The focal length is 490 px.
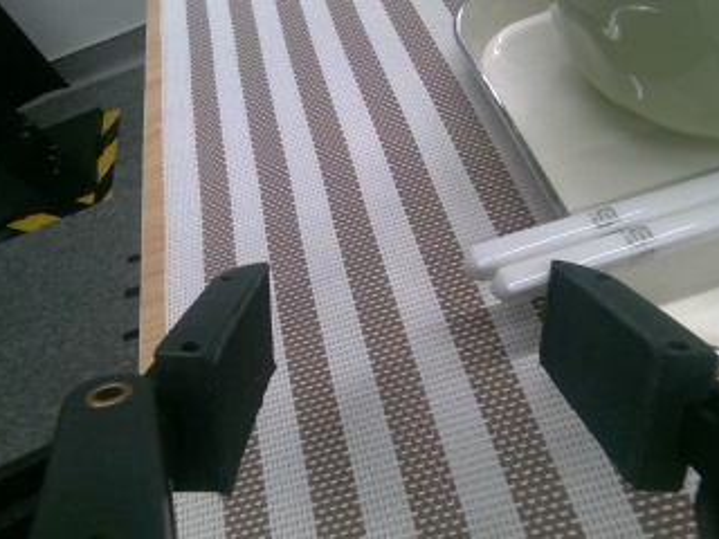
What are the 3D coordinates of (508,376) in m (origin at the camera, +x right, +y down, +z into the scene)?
(0.037, 0.026, 0.120)

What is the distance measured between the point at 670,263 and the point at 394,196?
3.09 inches

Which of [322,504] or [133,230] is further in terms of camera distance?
[133,230]

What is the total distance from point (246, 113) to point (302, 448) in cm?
13.4

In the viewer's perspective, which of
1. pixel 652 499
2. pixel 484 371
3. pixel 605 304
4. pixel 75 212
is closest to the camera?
pixel 605 304

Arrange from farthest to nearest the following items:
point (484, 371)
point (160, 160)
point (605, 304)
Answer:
point (160, 160), point (484, 371), point (605, 304)

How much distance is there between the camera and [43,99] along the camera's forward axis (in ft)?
4.582

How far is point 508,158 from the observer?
15.4 centimetres

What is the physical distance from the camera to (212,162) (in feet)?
0.609

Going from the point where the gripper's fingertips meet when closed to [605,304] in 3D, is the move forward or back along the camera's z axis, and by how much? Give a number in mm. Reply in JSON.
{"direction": "back", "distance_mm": 36}

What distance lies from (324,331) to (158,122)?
130 millimetres

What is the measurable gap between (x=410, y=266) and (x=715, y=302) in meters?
0.075

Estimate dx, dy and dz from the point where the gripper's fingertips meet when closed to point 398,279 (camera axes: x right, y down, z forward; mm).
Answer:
(2, -5, 28)

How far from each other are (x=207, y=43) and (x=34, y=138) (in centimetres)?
116.8

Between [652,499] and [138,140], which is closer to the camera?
[652,499]

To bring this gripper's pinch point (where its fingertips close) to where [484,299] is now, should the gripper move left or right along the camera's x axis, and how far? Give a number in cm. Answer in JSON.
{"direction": "right", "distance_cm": 2.4}

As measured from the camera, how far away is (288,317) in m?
0.143

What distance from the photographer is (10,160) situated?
3.685 ft

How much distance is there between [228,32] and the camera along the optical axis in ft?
0.753

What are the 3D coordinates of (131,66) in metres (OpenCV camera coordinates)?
(-0.643, -0.573, 1.364)

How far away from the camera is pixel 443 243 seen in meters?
0.144

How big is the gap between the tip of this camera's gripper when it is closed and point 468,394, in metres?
0.030

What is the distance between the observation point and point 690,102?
111mm

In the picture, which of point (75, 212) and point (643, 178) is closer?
point (643, 178)

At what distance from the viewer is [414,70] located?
0.185 metres

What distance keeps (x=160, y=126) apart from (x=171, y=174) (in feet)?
0.101

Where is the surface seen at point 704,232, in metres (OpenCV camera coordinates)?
(0.082, -0.009, 0.115)
